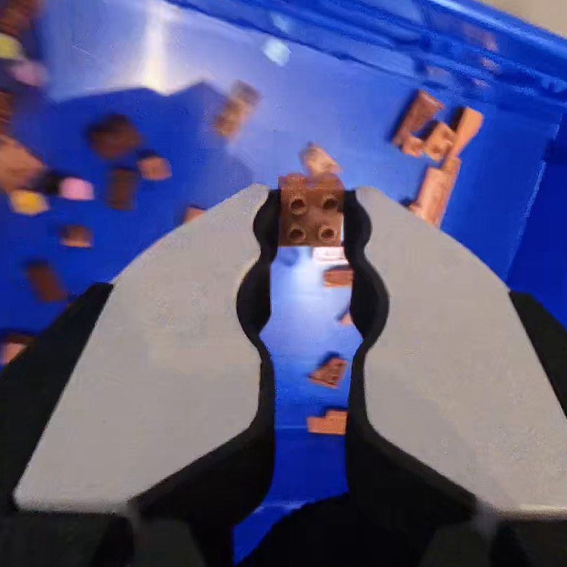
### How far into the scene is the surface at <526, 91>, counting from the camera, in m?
0.21 m, roughly.

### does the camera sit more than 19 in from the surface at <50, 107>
Nope.

